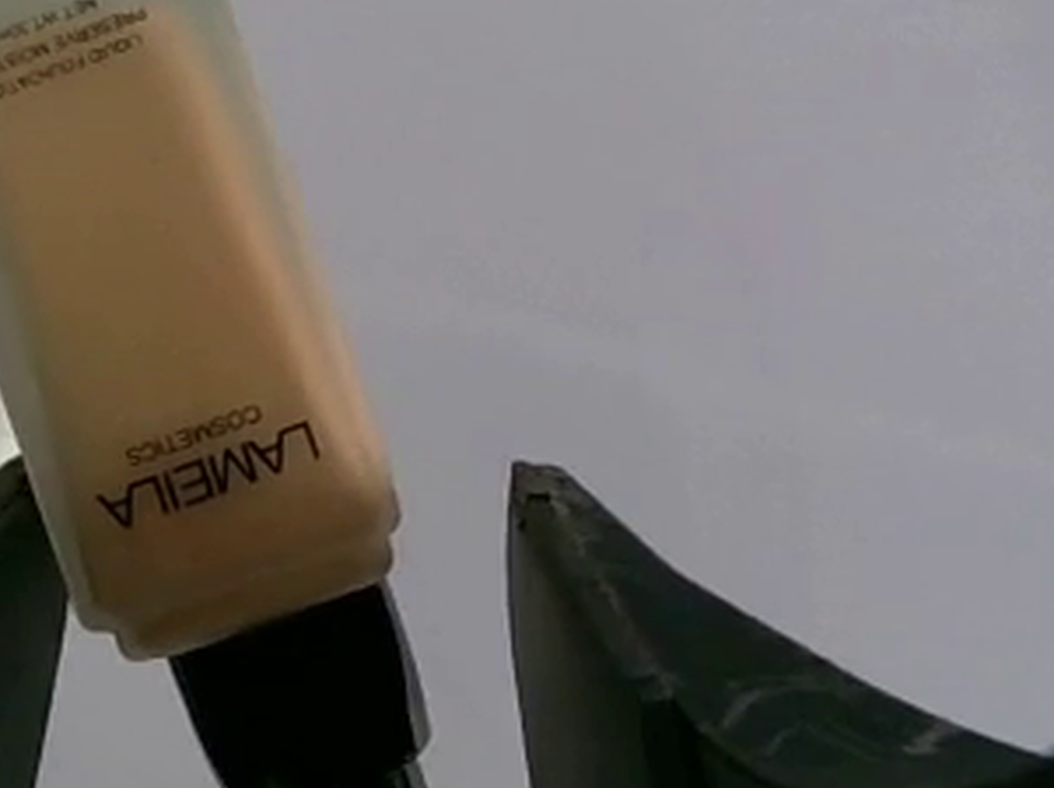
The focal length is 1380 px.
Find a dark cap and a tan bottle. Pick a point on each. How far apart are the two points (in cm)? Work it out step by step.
Dark cap: pixel (309, 723), depth ≈ 12.8 cm
Tan bottle: pixel (201, 443), depth ≈ 12.5 cm
Gap across the image ≈ 2.8 cm
Depth gap = 12.8 - 12.5 = 0.3 cm
Distance = √(gap across the image² + depth gap²) = √(2.8² + 0.3²) = 2.8 cm
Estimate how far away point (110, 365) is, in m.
0.126
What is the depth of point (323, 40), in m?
0.512
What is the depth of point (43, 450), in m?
0.125
